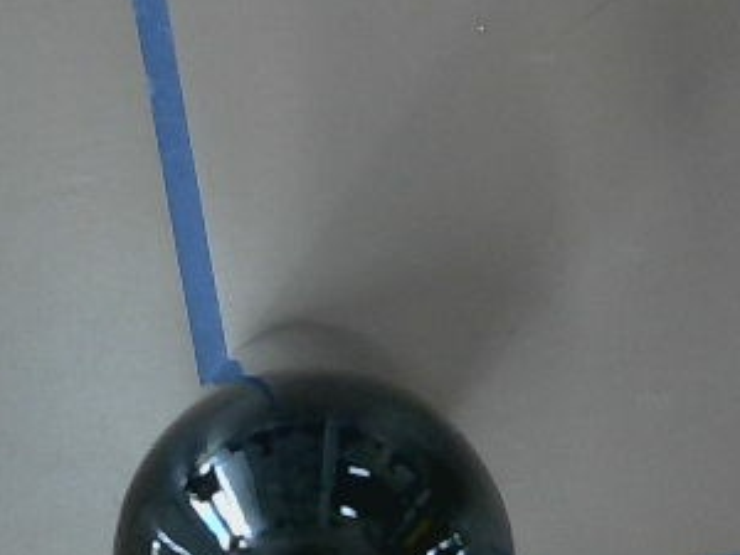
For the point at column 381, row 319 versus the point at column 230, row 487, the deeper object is the point at column 381, row 319.
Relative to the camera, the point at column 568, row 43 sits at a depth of 34.9 centimetres.
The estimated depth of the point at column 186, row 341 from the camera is 34.9 centimetres.
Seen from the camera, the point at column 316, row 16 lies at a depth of 34.6 centimetres.
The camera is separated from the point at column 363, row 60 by 34.7 centimetres.
